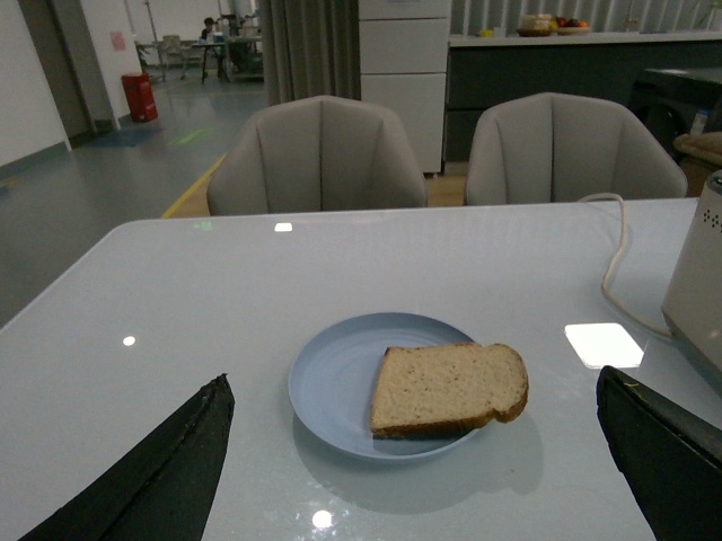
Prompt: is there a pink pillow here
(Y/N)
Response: N

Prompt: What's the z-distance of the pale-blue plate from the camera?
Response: 18.1 inches

